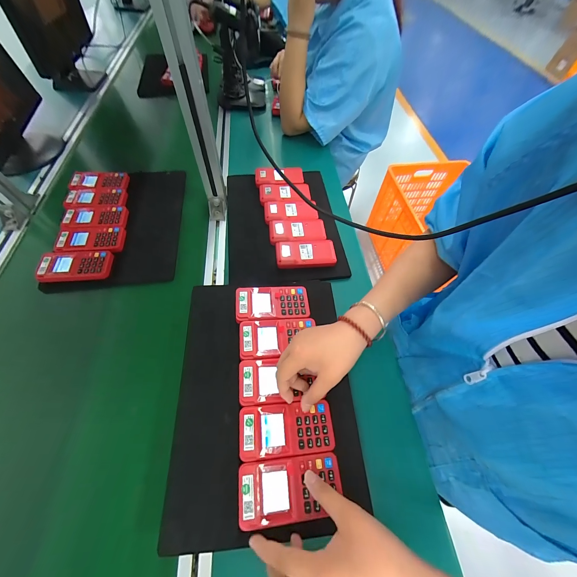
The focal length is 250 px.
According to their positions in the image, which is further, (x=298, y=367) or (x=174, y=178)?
(x=174, y=178)

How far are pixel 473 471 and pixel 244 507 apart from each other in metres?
0.267

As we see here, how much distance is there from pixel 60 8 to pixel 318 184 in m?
1.023

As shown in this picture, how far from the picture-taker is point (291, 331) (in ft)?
1.312

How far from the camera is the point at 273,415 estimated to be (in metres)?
0.337

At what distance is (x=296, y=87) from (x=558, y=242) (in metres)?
0.957

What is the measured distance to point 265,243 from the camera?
1.873 ft

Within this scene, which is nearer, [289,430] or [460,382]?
[460,382]

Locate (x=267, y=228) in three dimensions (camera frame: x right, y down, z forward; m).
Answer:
(-0.051, -0.143, 0.599)

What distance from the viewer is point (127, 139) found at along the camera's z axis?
1023mm

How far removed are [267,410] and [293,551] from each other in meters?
0.134

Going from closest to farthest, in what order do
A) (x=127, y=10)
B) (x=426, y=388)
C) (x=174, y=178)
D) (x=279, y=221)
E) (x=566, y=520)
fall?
(x=566, y=520)
(x=426, y=388)
(x=279, y=221)
(x=174, y=178)
(x=127, y=10)

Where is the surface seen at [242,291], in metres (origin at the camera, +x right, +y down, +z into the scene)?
(-0.077, 0.006, 0.424)

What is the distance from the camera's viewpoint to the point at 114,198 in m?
0.577

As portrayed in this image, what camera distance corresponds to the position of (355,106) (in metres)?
0.665

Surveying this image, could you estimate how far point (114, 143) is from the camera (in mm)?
971

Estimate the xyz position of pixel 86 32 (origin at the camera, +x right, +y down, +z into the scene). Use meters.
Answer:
(-0.781, -0.991, 0.976)

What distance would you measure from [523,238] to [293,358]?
0.250 m

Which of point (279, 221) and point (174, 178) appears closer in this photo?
point (279, 221)

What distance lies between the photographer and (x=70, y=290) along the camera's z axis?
491 mm

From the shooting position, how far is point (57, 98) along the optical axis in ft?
2.843

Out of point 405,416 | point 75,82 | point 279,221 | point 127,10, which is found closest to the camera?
point 405,416

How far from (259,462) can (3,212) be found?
71.6 centimetres
